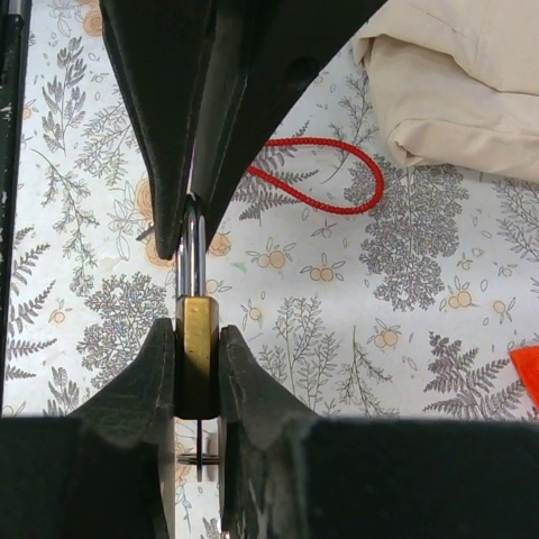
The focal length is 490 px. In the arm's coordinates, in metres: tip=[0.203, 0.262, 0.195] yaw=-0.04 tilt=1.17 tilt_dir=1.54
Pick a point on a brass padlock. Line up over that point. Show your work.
Brass padlock: pixel (197, 337)
Where the gripper would land: (200, 334)
Gap right in the image ~ 0.000 m
Gap up in the image ~ -0.005 m
Image right, in the arm's axes = (cos(yaw), sin(yaw)) = (cos(-0.04), sin(-0.04)) = (0.999, -0.040)
Image up, in the arm's axes = (-sin(yaw), cos(yaw)) = (0.040, 0.999)
Move = gap right * image right + gap up * image up = 0.000 * (0.999, -0.040) + (-0.005) * (0.040, 0.999) = (0.000, -0.005) m
Goal = tip + move = (0.203, 0.262) + (0.000, -0.005) = (0.203, 0.257) m
Length of the move = sqrt(0.000**2 + (-0.005)**2) = 0.005 m
Lined up before the move (within 0.02 m)? 0.005 < 0.02, so yes
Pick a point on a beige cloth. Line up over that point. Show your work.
Beige cloth: pixel (531, 102)
Where the gripper would land: (200, 334)
Gap right in the image ~ 0.215 m
Gap up in the image ~ 0.177 m
Image right, in the arm's axes = (cos(yaw), sin(yaw)) = (cos(-0.04), sin(-0.04)) = (0.999, -0.040)
Image up, in the arm's axes = (-sin(yaw), cos(yaw)) = (0.040, 0.999)
Move = gap right * image right + gap up * image up = 0.215 * (0.999, -0.040) + 0.177 * (0.040, 0.999) = (0.222, 0.168) m
Goal = tip + move = (0.203, 0.262) + (0.222, 0.168) = (0.425, 0.430) m
Length of the move = sqrt(0.222**2 + 0.168**2) = 0.278 m
Lined up before the move (within 0.02 m)? 0.278 >= 0.02, so no
